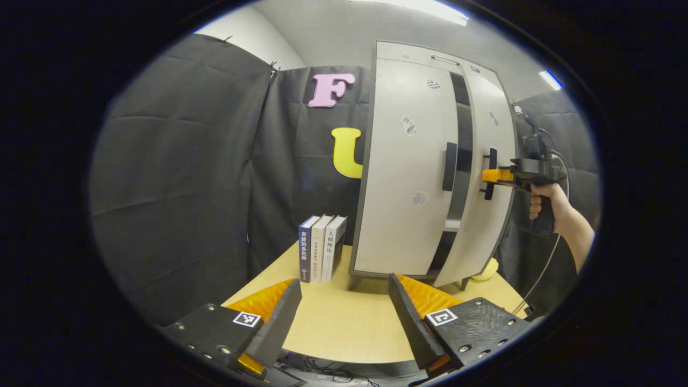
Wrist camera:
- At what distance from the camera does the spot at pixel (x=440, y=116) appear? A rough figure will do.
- About 41 centimeters.
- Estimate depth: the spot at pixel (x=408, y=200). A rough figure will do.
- Estimated at 49 centimeters.
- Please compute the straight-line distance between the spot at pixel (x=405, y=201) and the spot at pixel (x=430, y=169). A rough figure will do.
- Around 13 centimeters, point to point.
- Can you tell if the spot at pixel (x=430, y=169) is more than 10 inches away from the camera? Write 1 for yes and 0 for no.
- 1
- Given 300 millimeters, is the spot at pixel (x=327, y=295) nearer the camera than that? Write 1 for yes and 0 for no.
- 0
